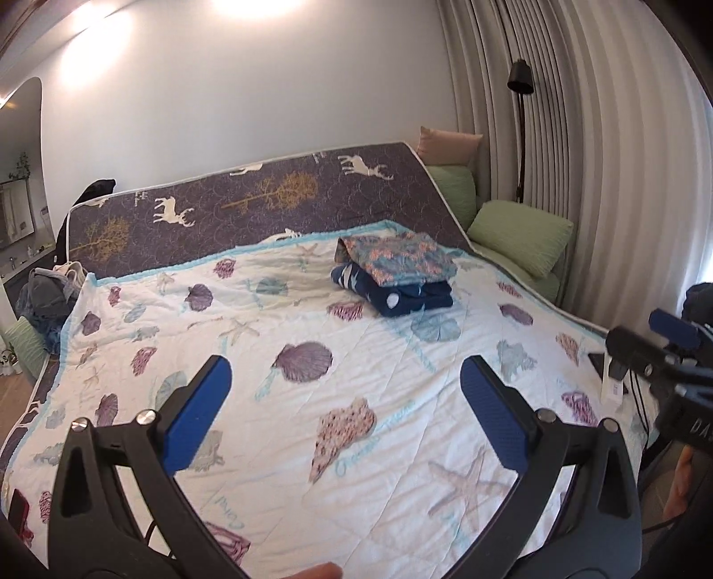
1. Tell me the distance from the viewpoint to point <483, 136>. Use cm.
123.8 centimetres
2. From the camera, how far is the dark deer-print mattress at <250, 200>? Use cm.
108.9 centimetres
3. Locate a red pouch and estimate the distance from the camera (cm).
Not in this picture
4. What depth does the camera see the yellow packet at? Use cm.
Not in the image
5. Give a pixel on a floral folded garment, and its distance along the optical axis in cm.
<398, 261>, 53.7 centimetres
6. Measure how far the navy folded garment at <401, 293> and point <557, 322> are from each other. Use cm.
42.0 centimetres
